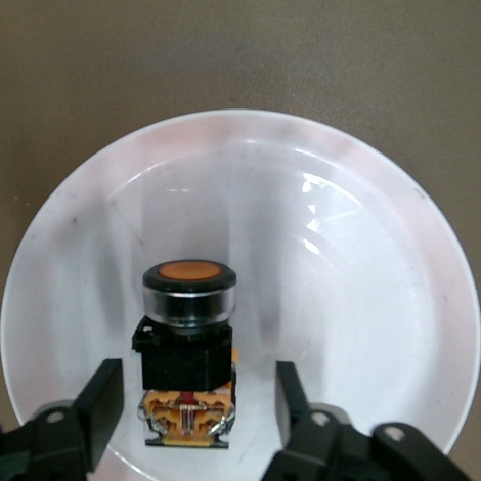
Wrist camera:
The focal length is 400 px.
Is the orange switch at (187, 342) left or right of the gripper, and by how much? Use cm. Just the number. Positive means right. -0.4
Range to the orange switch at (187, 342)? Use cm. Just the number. 14.5
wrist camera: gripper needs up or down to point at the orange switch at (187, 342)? up
